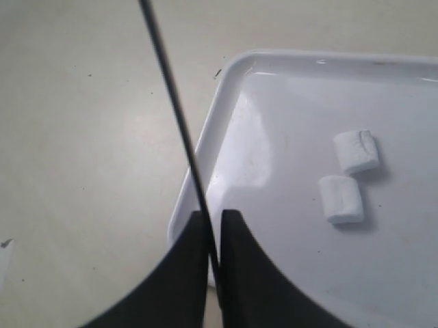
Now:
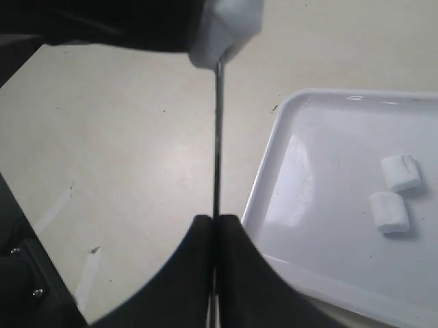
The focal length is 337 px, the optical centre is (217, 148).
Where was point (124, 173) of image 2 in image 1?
[16, 118]
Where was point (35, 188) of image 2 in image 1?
out of view
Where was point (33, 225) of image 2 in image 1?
out of view
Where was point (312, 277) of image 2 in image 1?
hidden
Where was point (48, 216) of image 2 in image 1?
out of view
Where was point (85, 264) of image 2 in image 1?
out of view
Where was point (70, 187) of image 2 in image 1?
out of view
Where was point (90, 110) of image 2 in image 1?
out of view
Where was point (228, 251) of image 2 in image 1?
on the gripper
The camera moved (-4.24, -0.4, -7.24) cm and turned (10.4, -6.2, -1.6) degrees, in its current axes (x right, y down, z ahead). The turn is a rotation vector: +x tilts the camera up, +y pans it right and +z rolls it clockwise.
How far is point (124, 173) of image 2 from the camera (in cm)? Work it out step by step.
Match in image 1: (16, 118)
Lens distortion: small
Corrected for the turn = (16, 118) rotated by (-10.4, 6.2, 1.6) degrees = (63, 175)
Parallax in x = 63 - 124 = -61 px
Pixels from centre = 63 - 217 = -154 px
Depth = (focal length · move right - pixels from centre · move ahead) / parallax = (337 · (-4.24) - (-154) · (-7.24)) / (-61) = (-1428.88 - 1114.96) / (-61) = -2543.84 / (-61) = 41.7 cm
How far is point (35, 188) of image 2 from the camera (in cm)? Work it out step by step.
Match in image 1: out of view, so can't triangulate
Depth by eye ≈ 48.3 cm
